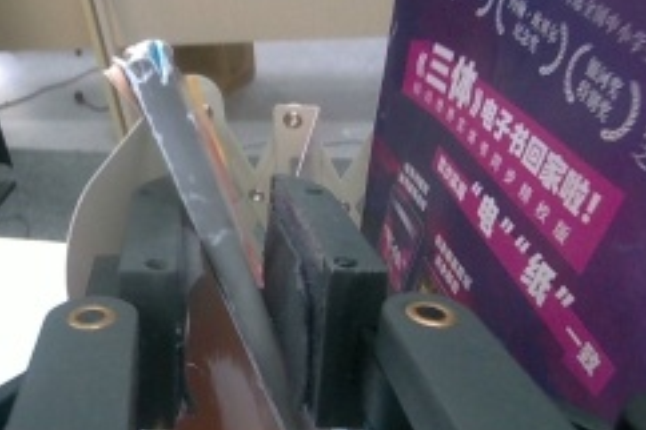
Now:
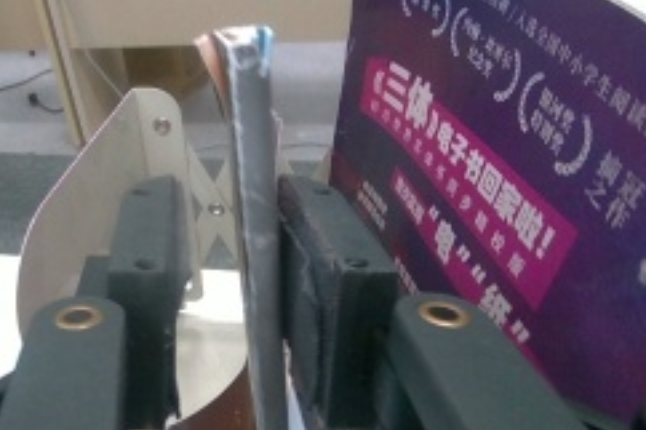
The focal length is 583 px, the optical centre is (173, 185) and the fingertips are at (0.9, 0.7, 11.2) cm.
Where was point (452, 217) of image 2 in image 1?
[495, 191]
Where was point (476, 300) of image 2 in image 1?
[519, 271]
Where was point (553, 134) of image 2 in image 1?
[600, 103]
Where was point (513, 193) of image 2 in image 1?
[559, 163]
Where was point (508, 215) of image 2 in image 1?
[553, 184]
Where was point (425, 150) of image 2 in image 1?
[469, 128]
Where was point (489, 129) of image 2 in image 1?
[534, 103]
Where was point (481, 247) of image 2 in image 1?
[526, 217]
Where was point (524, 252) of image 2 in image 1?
[570, 219]
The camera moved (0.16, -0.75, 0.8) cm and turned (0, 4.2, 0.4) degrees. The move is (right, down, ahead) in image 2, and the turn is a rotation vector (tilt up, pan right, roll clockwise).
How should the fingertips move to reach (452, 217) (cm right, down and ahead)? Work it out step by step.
Same point in image 1: (495, 191)
Lens distortion: small
Corrected for the turn = (495, 191) rotated by (0, -4.2, -0.4) degrees = (441, 189)
Parallax in y = 189 - 217 = -28 px
Pixels from centre = 189 - 185 = 4 px
Depth = (focal length * move down - pixels from centre * move ahead) / parallax = (583 * (-0.75) - 4 * 0.8) / (-28) = (-437.25 - 3.2) / (-28) = -440.45 / (-28) = 15.7 cm
Right of the camera = (x - centre x) * depth / focal length = (452 - 173) * 15.7 / 583 = 7.5 cm
Down from the camera = (y - centre y) * depth / focal length = (217 - 185) * 15.7 / 583 = 0.9 cm
From the fingertips = (right, down, depth) - fingertips = (7.5, 0.9, 15.7) - (0.9, 0.7, 11.2) = (6.6, 0.2, 4.5) cm
If I closed now, would that point be between the fingertips? no
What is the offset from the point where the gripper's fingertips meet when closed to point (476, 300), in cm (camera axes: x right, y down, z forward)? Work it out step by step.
Same point in image 1: (519, 271)
Lens distortion: small
Corrected for the turn = (519, 271) rotated by (0, -4.2, -0.4) degrees = (464, 265)
Parallax in y = 265 - 300 = -35 px
Pixels from centre = 265 - 185 = 80 px
Depth = (focal length * move down - pixels from centre * move ahead) / parallax = (583 * (-0.75) - 80 * 0.8) / (-35) = (-437.25 - 64) / (-35) = -501.25 / (-35) = 14.3 cm
Right of the camera = (x - centre x) * depth / focal length = (476 - 173) * 14.3 / 583 = 7.4 cm
Down from the camera = (y - centre y) * depth / focal length = (300 - 185) * 14.3 / 583 = 2.8 cm
From the fingertips = (right, down, depth) - fingertips = (7.4, 2.8, 14.3) - (0.9, 0.7, 11.2) = (6.5, 2.1, 3.1) cm
If I closed now, would that point be between the fingertips? no
